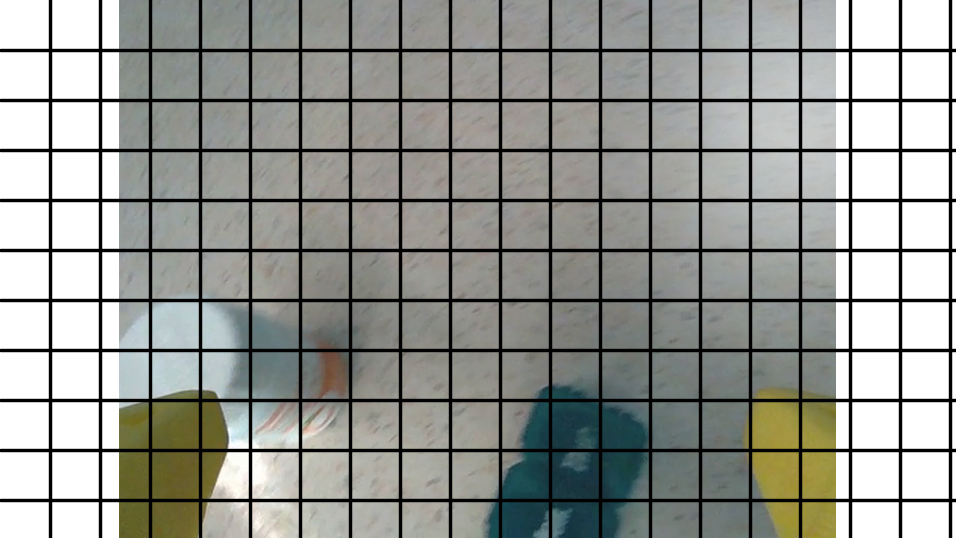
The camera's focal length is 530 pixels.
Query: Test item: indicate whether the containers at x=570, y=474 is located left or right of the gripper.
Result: right
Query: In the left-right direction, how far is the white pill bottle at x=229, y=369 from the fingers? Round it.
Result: 7 cm to the left
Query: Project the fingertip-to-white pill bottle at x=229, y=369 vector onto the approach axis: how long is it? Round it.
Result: 5 cm
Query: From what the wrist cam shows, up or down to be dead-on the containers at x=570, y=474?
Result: down
